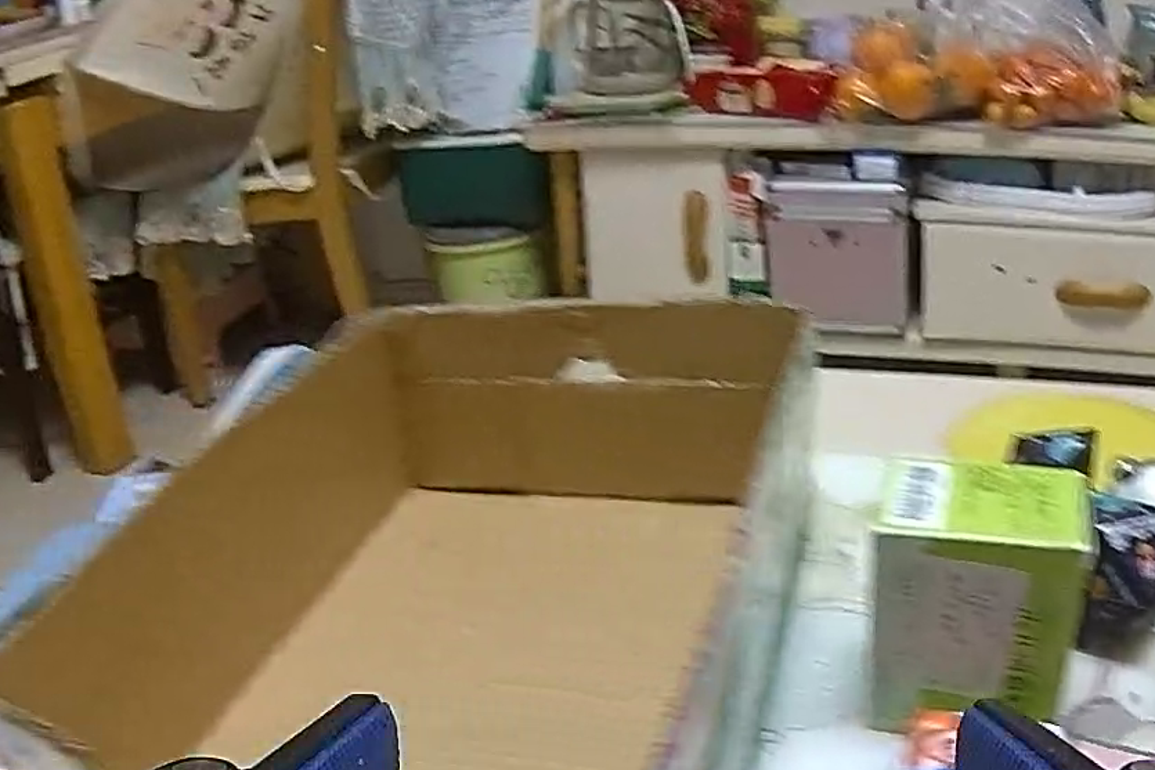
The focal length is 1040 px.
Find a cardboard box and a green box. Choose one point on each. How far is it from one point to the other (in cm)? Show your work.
Cardboard box: pixel (588, 763), depth ≈ 35.2 cm
Green box: pixel (981, 545), depth ≈ 29.8 cm
Offset in the image plane ≈ 14.3 cm
Depth offset = 35.2 - 29.8 = 5.4 cm
Straight-line distance = √(offset in the image plane² + depth offset²) = √(14.3² + 5.4²) = 15.3 cm
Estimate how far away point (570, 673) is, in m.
0.395
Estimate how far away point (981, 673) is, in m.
0.320
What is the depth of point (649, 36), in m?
1.503
